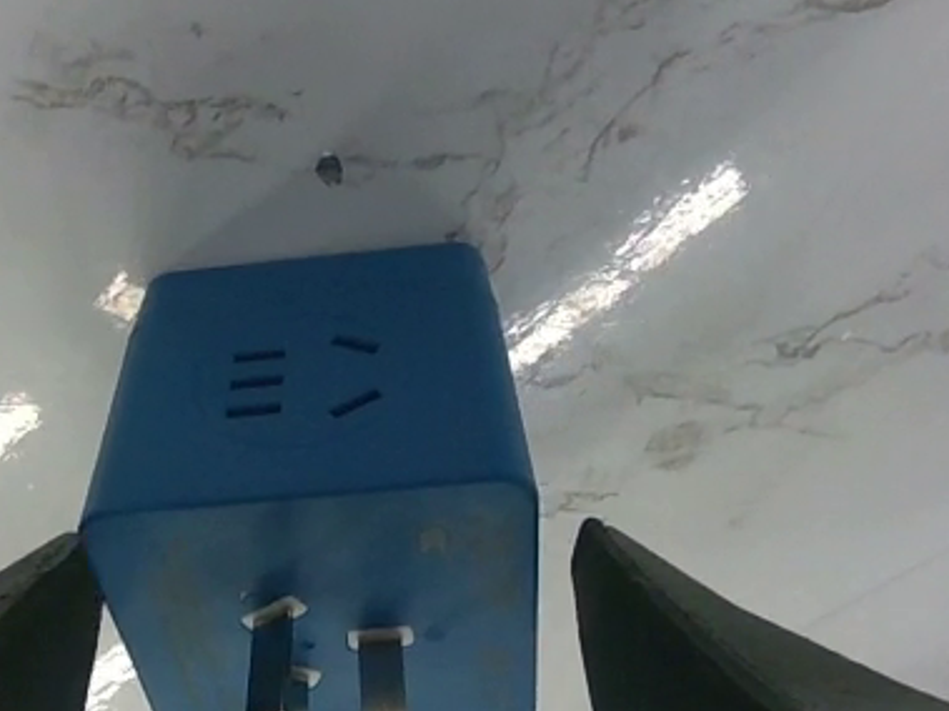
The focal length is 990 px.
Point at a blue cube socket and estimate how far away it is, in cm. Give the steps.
Position in the image: (314, 506)
Opposite edges: (87, 545), (535, 496)
Apparent span = √((535 - 87)² + (545 - 496)²) = 451 px
Physical span ≈ 5.8 cm
Depth = focal length · physical span / apparent span = 990 · 5.8 / 451 = 12.7 cm
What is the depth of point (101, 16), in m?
0.140
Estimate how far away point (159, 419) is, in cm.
13.9
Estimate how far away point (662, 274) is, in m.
0.175
